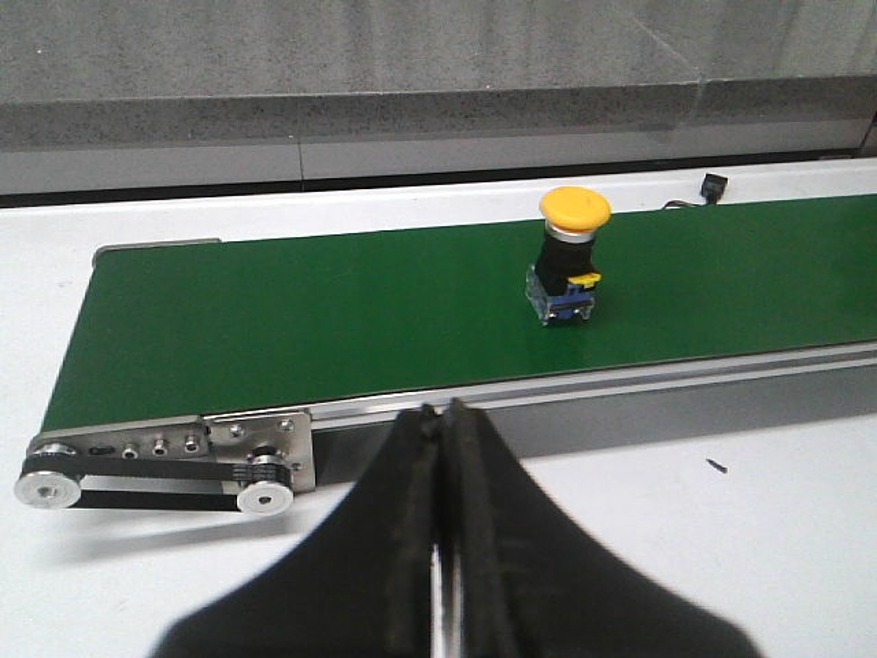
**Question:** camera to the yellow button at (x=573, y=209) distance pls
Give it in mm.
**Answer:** Looks like 354 millimetres.

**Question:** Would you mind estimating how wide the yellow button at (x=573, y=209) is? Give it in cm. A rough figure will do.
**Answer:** 4 centimetres or so.

